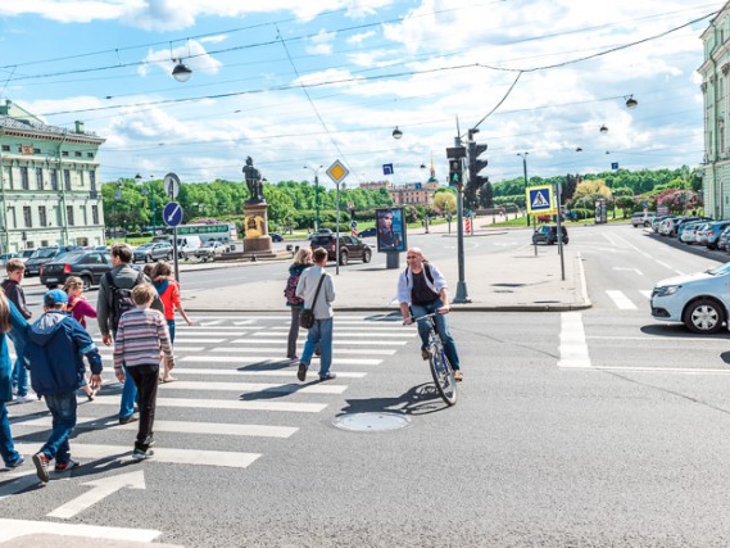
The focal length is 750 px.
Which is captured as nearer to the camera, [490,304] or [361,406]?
[361,406]

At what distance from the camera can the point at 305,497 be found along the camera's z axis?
5.65m

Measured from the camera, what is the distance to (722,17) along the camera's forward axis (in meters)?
62.0

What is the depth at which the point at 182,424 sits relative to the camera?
26.0 ft

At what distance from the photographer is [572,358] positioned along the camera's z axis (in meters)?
10.9

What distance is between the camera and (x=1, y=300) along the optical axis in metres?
6.14

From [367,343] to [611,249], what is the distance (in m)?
34.1

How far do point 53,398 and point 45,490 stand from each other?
0.74 m

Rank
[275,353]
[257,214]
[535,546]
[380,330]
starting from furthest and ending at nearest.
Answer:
1. [257,214]
2. [380,330]
3. [275,353]
4. [535,546]

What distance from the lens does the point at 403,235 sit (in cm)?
3285

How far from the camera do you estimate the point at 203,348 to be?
12.9m

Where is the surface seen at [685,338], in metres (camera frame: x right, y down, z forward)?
(5.32, 1.06, 12.55)

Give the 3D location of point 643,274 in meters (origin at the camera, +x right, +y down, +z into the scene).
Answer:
(9.87, 0.00, 26.82)

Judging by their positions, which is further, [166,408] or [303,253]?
[303,253]

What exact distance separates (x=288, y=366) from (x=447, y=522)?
6153 millimetres

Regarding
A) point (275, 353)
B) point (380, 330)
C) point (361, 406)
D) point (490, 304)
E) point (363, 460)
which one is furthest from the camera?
point (490, 304)

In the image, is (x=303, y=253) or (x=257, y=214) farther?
(x=257, y=214)

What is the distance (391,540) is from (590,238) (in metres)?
57.8

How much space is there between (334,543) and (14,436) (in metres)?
4.48

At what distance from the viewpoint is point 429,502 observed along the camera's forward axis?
18.0 feet

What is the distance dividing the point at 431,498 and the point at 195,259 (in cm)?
5183

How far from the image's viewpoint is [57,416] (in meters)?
6.25

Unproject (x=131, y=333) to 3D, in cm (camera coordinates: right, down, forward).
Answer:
(-211, 53, 676)
